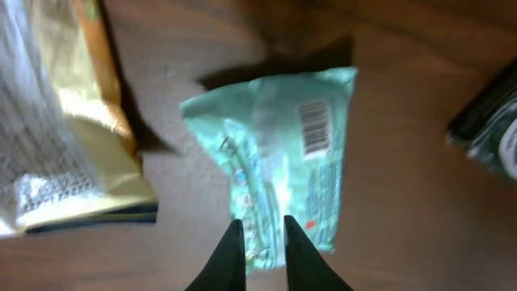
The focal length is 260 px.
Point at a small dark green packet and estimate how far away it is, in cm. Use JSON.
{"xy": [481, 129], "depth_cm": 13.1}
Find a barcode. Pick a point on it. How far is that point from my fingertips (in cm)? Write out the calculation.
Where the fingertips would meet: pixel (255, 240), depth ≈ 9.5 cm
Barcode: pixel (313, 111), depth ≈ 11.9 cm
Forward = object depth − fingertip depth = 11.9 − 9.5 = 2.4 cm
Right of the fingertips ≈ 2.6 cm
Down from the fingertips ≈ -5.0 cm
Total distance = √(forward² + right² + down²) = √(2.4² + 2.6² + (-5.0)²) = 6.1 cm
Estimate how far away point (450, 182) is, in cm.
17.1
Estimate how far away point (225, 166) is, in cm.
12.9
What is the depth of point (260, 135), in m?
0.12
